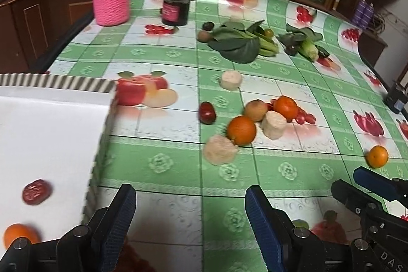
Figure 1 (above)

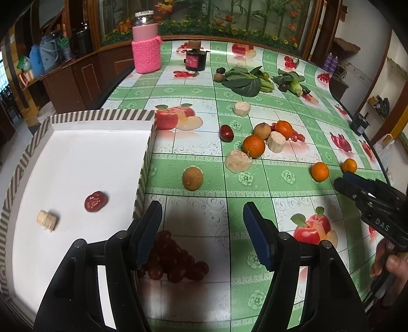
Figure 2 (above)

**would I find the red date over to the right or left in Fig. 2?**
left

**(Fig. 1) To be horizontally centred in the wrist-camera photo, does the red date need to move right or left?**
right

